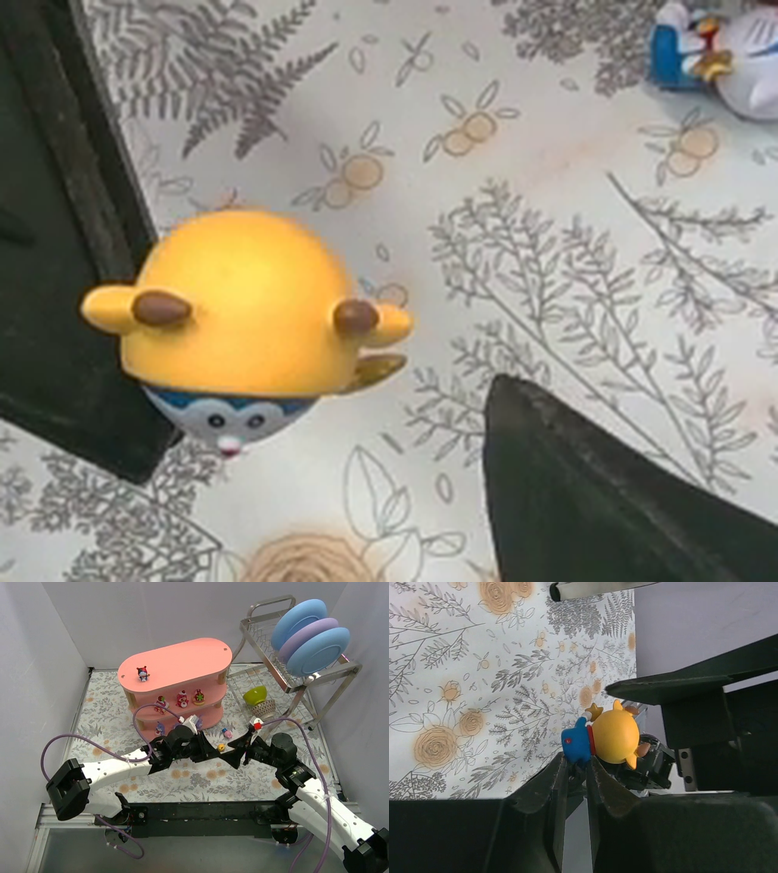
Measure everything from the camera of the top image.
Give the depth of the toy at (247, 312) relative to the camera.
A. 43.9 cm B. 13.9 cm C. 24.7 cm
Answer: B. 13.9 cm
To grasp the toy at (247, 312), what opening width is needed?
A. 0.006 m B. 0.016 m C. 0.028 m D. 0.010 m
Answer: C. 0.028 m
